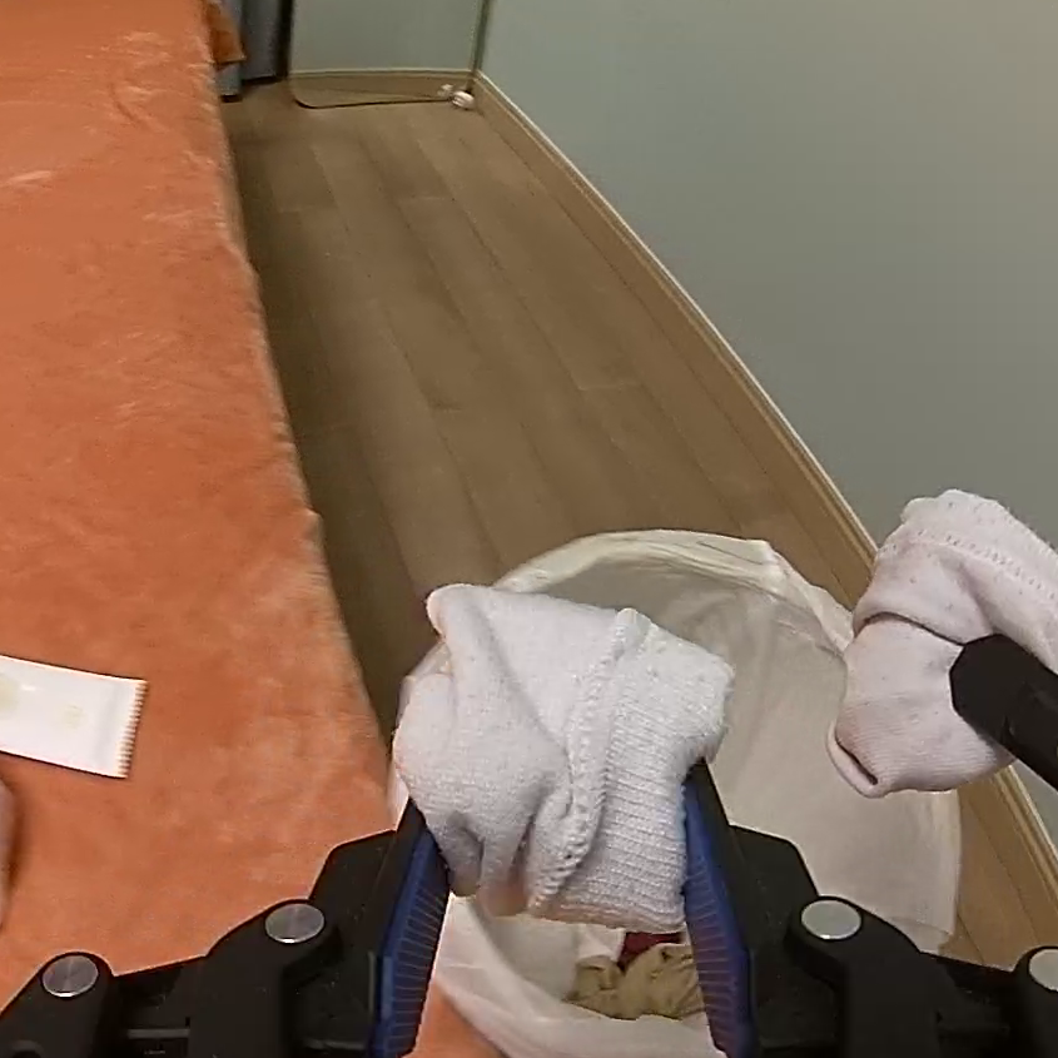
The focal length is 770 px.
Drag the white-lined trash bin seen at (x=805, y=627) horizontally toward the nearest side edge of the frame. Which of its sides is at the back, right or left?
=> left
If you were aiming the camera, would you swing it left or right to put the white-lined trash bin seen at (x=805, y=627) dead centre?
=> right
